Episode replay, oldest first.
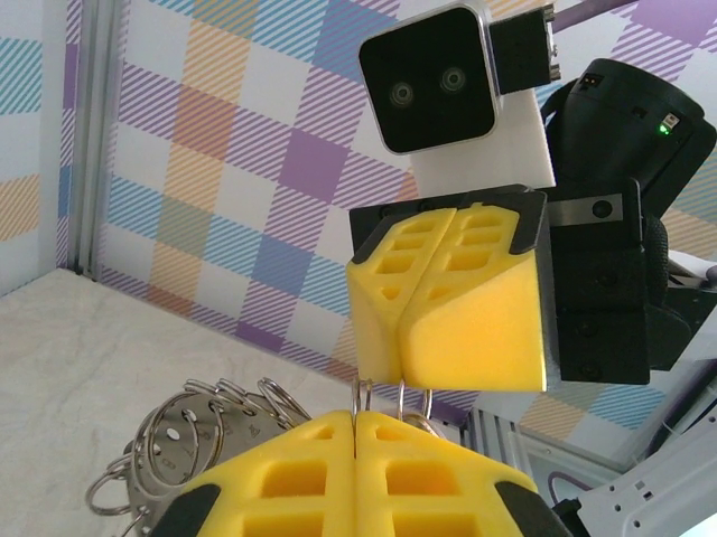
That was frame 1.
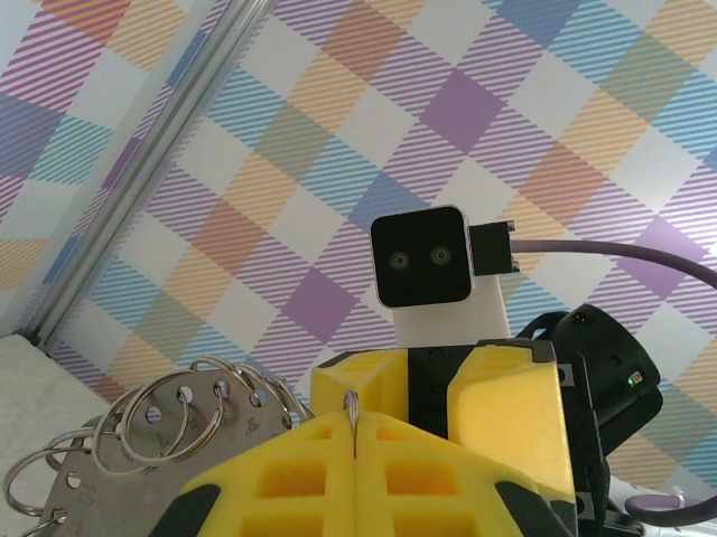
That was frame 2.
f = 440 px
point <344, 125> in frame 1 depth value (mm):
619
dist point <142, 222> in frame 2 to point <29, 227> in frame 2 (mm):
157
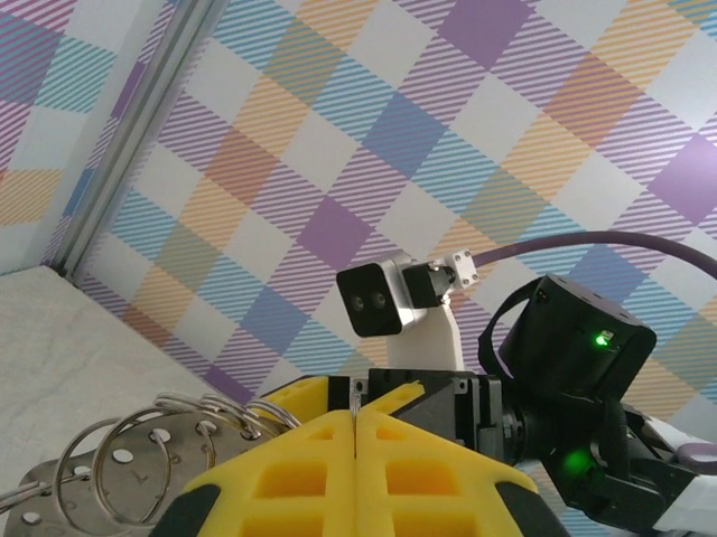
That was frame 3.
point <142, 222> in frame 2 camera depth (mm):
687
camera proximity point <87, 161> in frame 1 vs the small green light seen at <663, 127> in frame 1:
small green light seen at <663, 127> in frame 1
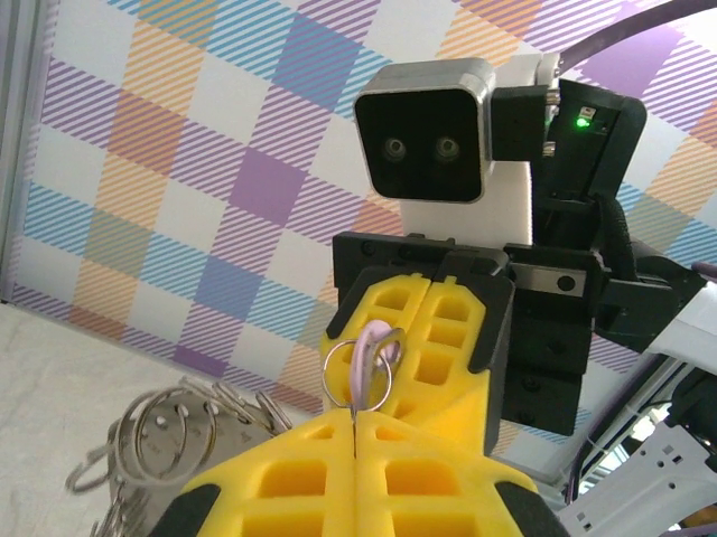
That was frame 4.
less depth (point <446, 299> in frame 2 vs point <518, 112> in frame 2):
point <446, 299> in frame 2
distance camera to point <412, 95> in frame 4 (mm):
134
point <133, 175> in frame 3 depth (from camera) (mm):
690
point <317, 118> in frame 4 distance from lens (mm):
578
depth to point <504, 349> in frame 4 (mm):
135
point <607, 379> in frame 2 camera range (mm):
223
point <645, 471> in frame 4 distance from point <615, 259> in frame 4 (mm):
294
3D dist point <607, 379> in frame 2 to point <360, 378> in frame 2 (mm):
168
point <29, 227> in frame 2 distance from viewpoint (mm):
555
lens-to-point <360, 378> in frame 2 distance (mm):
119
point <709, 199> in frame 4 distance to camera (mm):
615
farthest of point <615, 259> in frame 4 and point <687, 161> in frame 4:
point <687, 161> in frame 4
